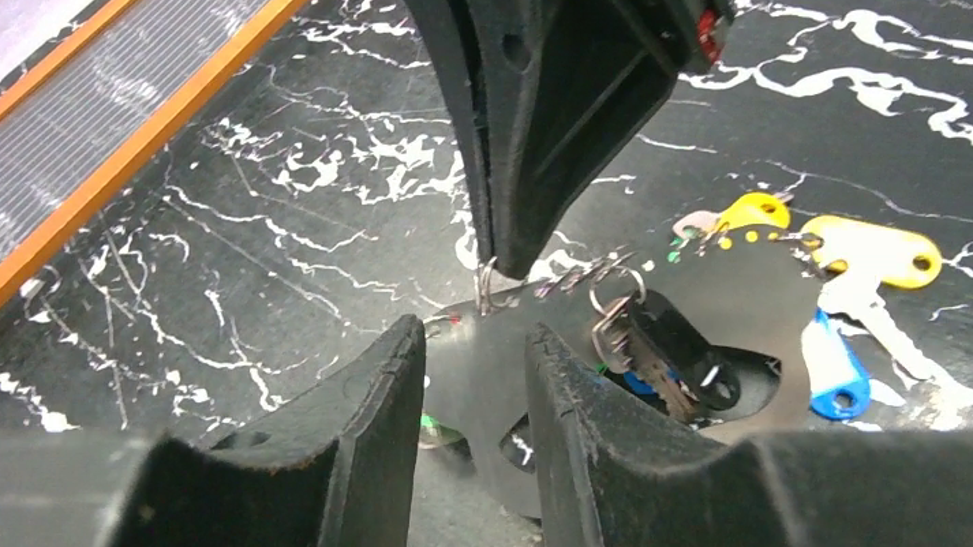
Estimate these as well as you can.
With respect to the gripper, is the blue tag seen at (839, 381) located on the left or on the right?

Right, I think.

